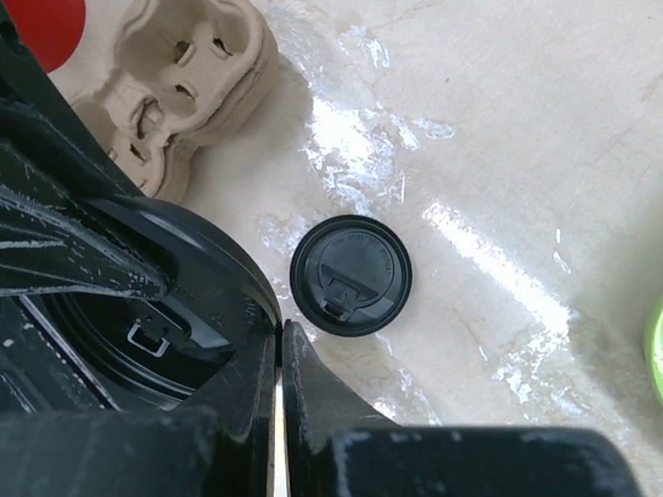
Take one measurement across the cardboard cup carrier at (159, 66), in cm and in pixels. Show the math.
Actual span ≈ 10.9 cm
Endpoints: (117, 32), (237, 129)
Apparent span = sqrt((237 - 117)^2 + (129 - 32)^2) = 154 px
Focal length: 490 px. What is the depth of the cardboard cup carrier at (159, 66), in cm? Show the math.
Depth = focal length * actual span / apparent span = 490 * 10.9 / 154 = 34.7 cm
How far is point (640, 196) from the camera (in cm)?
32.7
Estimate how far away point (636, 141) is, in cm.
32.8
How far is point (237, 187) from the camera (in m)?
0.41
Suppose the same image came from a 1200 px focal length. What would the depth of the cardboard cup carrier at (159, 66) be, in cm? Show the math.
Depth = focal length * actual span / apparent span = 1200 * 10.9 / 154 = 84.9 cm
